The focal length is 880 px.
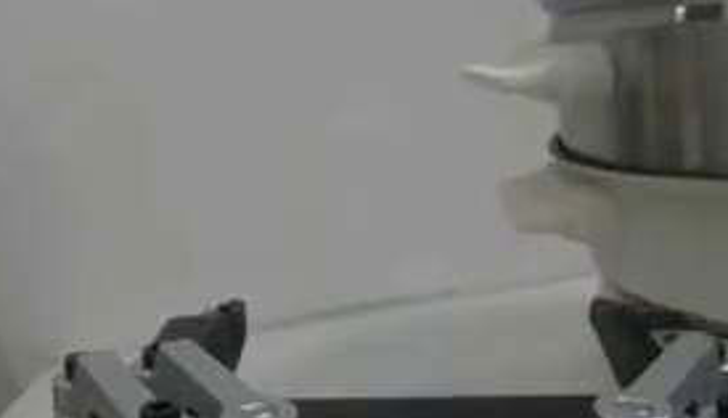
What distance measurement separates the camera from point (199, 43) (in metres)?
0.676

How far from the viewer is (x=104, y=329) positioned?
73.5 centimetres

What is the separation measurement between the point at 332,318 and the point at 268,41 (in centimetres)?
22.9

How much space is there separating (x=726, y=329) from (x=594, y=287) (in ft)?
1.187

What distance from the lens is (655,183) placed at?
1.023ft

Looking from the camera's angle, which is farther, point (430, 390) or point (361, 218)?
point (361, 218)

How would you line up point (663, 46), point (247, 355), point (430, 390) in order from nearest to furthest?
point (663, 46)
point (430, 390)
point (247, 355)

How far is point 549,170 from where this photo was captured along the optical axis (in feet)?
1.299

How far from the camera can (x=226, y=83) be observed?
0.683m

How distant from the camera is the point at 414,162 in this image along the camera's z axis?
69.2 cm

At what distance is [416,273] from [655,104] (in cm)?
41.9

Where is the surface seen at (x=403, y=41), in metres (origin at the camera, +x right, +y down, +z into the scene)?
(0.031, -0.131, 0.670)

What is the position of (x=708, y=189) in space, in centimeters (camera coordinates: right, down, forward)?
(11.6, -0.7, 29.4)

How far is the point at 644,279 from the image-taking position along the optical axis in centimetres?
34.5

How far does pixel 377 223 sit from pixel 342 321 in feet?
0.271

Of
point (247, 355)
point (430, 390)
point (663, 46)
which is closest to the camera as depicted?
point (663, 46)

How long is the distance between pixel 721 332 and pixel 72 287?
0.550m

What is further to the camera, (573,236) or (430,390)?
(430,390)

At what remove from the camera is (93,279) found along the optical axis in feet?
2.378

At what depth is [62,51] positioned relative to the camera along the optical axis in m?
0.681

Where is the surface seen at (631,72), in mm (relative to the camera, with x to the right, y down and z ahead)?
(98, -50, 316)

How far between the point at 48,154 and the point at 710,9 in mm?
558
